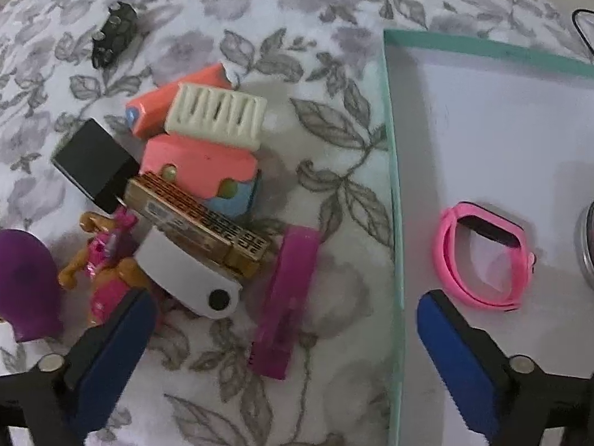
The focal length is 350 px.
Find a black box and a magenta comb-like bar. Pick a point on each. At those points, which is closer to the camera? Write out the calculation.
Black box: at (93, 165), depth ≈ 19.0 cm
Magenta comb-like bar: at (284, 297), depth ≈ 16.7 cm
Comparison: 16.7 < 19.0
Closer: magenta comb-like bar
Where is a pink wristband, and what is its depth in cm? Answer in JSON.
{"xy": [483, 262], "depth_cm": 16.8}
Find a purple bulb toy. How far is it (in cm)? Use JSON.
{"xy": [19, 285], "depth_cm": 14.6}
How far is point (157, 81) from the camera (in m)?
0.25
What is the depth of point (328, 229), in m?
0.19
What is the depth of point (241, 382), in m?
0.16
